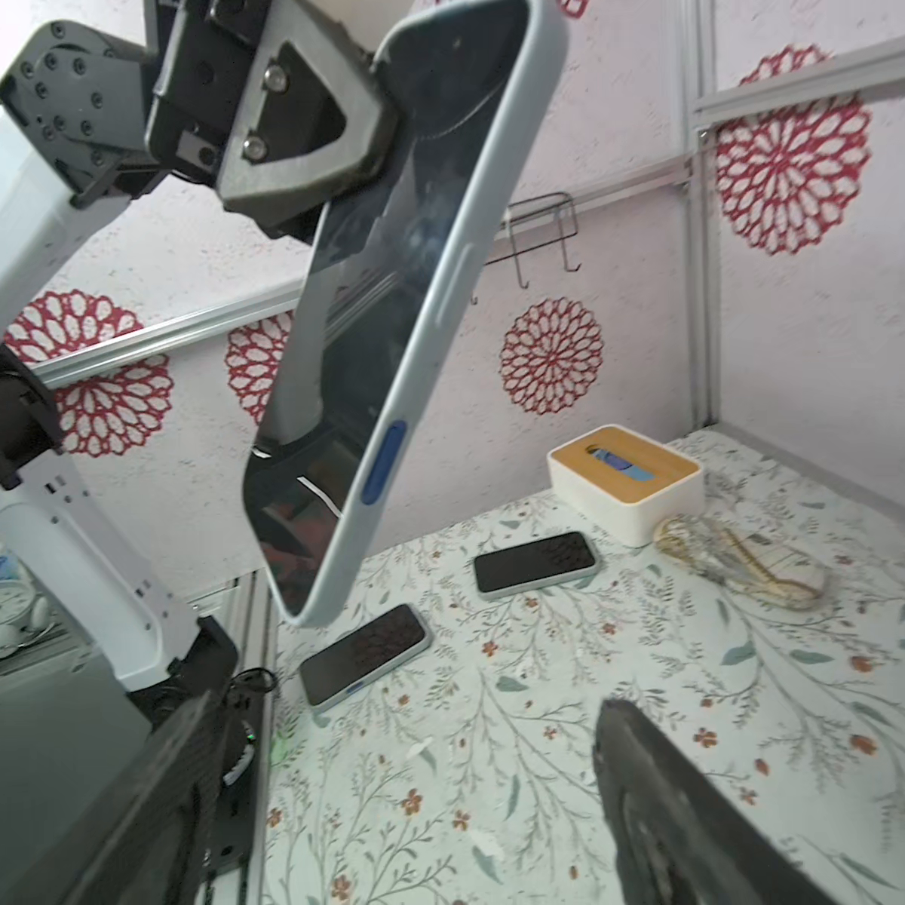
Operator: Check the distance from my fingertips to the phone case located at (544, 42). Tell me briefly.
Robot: About 0.125 metres straight-line.
